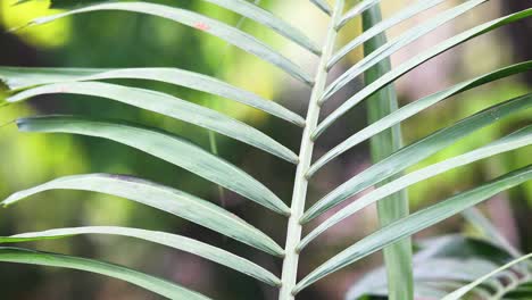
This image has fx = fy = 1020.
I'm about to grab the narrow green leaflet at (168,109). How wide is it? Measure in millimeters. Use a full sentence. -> The narrow green leaflet at (168,109) is approximately 17 mm in width.
